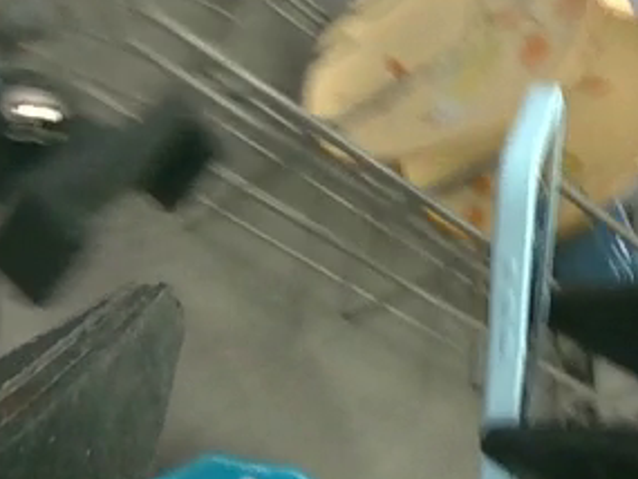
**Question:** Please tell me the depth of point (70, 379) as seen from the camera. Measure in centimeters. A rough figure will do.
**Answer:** Point (70, 379) sits about 11 cm away.

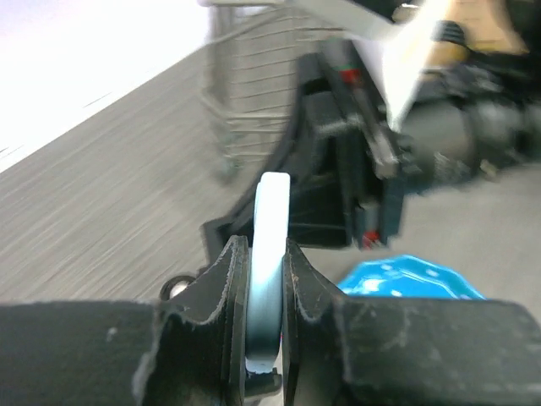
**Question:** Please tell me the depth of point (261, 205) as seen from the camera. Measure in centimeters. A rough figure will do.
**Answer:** Point (261, 205) sits about 12 cm away.

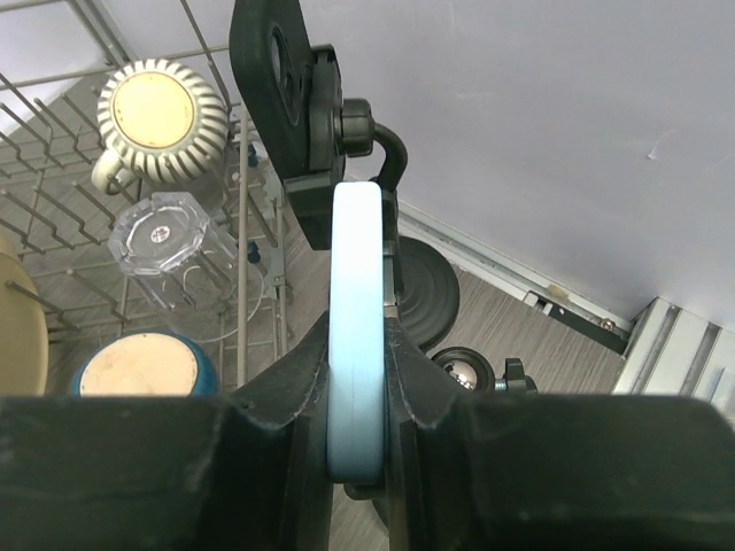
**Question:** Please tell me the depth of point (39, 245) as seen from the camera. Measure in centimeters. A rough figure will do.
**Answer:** Point (39, 245) sits about 45 cm away.

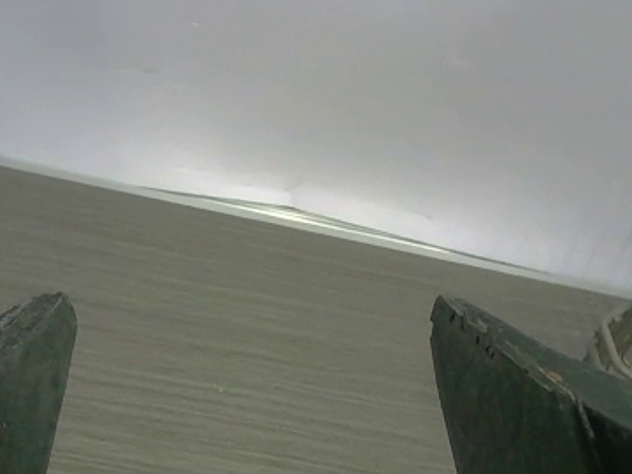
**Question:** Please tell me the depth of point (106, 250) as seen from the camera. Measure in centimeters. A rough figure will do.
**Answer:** Point (106, 250) sits about 63 cm away.

